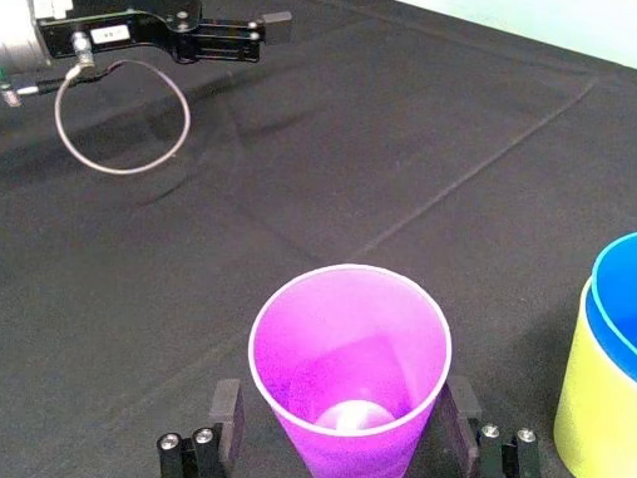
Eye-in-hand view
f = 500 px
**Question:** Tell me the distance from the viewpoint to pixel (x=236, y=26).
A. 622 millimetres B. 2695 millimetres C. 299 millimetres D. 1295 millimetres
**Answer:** C

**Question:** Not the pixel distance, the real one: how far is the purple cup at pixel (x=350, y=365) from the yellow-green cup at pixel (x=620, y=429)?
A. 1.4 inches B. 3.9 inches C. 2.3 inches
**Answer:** B

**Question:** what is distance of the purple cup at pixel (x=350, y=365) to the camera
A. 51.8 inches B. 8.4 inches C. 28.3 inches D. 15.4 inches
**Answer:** B

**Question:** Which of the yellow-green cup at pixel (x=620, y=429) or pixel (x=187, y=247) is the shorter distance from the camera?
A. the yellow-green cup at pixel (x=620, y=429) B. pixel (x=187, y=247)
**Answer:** A

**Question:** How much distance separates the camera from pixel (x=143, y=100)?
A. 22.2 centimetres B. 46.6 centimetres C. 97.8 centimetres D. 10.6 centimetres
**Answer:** B

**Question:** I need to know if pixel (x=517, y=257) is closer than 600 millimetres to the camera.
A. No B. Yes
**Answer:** B

